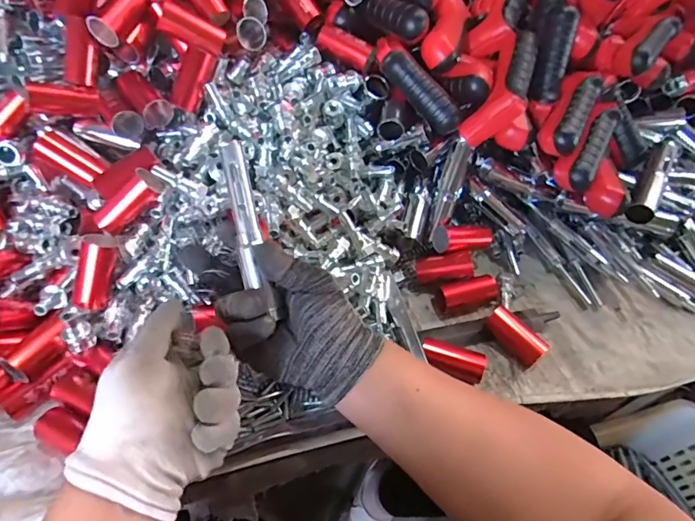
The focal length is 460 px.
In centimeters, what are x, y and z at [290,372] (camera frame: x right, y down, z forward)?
(-4.1, 8.1, 33.4)

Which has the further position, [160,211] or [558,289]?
[558,289]

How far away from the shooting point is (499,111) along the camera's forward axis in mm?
491

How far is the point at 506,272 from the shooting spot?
1.756ft

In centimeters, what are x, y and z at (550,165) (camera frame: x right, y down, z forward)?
(23.3, -10.9, 52.6)

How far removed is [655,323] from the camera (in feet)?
1.670

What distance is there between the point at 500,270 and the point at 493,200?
8.2 centimetres

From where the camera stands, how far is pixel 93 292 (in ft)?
1.339

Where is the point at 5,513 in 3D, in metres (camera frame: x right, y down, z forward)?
(-0.265, 0.196, 0.356)

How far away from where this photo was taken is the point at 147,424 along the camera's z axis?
0.269 metres

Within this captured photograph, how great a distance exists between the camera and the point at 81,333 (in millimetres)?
404

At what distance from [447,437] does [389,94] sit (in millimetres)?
372

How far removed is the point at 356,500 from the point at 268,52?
782 millimetres

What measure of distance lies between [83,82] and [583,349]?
1.892 feet

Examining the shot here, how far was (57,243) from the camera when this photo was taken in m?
0.442

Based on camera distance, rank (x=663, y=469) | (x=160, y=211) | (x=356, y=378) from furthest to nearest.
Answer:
(x=663, y=469) > (x=160, y=211) > (x=356, y=378)

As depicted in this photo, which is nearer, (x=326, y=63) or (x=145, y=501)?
(x=145, y=501)

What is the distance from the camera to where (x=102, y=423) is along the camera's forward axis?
269 millimetres

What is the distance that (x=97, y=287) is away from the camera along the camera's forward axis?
407 millimetres

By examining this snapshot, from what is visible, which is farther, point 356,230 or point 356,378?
point 356,230

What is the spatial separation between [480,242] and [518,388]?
0.530 feet

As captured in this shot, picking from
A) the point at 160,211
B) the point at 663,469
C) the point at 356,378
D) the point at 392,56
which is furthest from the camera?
the point at 663,469

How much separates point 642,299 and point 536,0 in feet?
1.266
